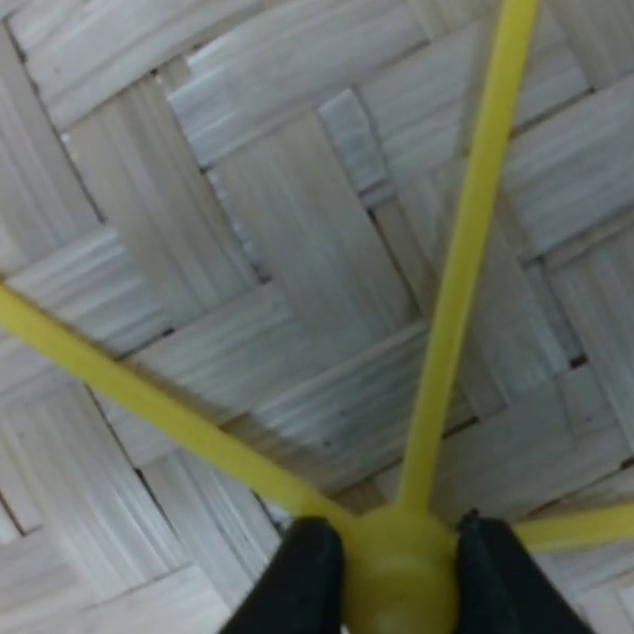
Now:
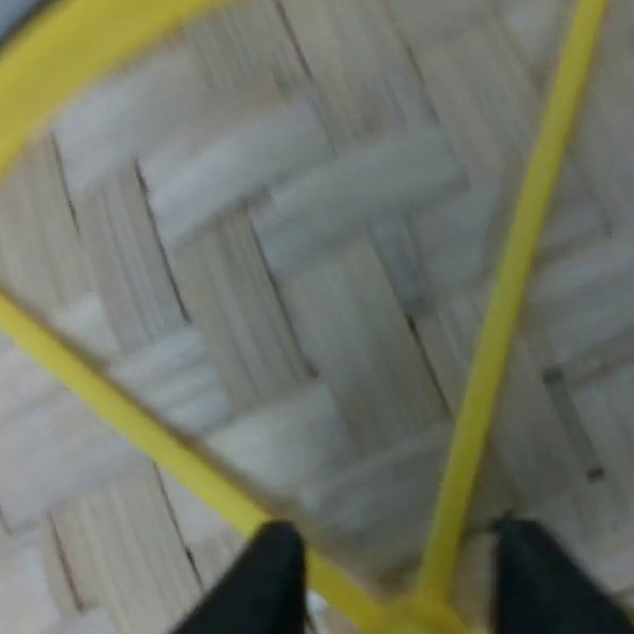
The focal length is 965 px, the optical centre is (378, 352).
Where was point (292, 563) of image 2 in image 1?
on the gripper
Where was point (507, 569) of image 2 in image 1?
on the gripper
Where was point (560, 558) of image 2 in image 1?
on the gripper
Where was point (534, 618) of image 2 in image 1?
on the gripper
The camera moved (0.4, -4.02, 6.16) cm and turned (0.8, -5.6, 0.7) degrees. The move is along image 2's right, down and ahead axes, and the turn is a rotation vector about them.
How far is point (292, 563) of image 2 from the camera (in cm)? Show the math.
In image 1: it moves with the camera, so can't triangulate
Depth ~ 10.3 cm
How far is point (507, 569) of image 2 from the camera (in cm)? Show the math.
In image 1: it moves with the camera, so can't triangulate
Depth ~ 10.5 cm
